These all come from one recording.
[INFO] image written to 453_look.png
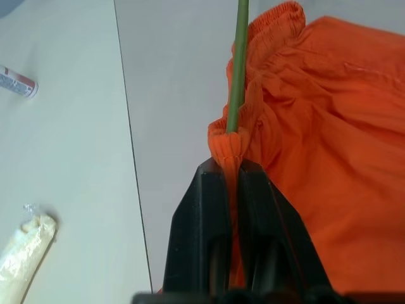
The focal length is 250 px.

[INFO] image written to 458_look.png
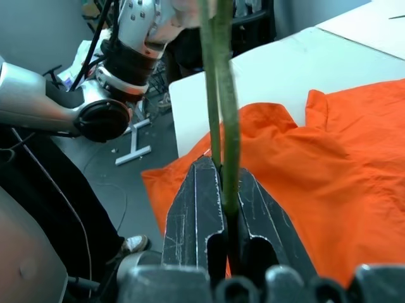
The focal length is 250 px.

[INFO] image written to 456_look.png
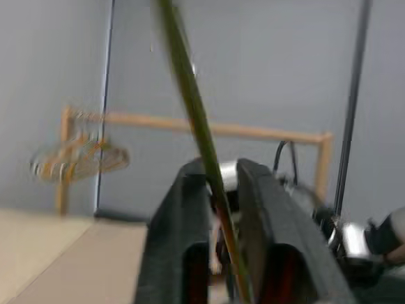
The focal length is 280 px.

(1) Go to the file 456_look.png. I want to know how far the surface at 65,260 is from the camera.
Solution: The camera is 53.2 centimeters from the surface at 65,260.
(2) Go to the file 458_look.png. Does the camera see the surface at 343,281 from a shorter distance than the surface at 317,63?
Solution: yes
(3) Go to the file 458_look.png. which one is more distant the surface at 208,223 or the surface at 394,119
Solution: That would be the surface at 394,119.
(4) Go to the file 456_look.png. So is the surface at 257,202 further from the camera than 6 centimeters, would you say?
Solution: yes
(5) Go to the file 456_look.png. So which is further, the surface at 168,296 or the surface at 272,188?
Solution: The surface at 272,188 is the farther one.
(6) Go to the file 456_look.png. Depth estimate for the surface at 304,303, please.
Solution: Maybe 6.2 centimeters.
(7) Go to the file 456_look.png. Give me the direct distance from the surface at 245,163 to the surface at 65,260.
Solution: Somewhere around 56.8 centimeters.
